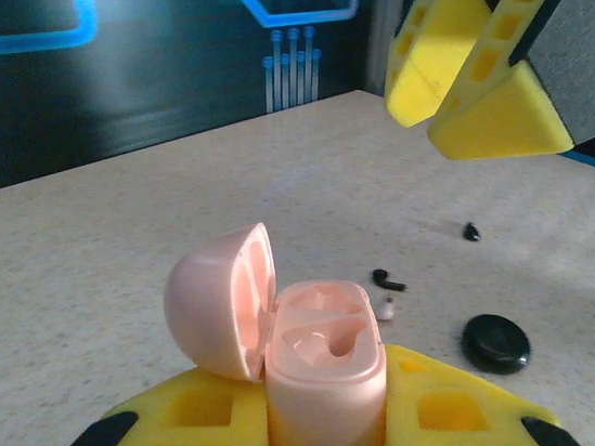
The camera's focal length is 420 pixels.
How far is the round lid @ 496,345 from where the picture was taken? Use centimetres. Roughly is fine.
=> ~30 cm.
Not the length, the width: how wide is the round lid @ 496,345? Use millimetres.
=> ~48 mm.
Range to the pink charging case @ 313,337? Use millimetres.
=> ~79 mm.
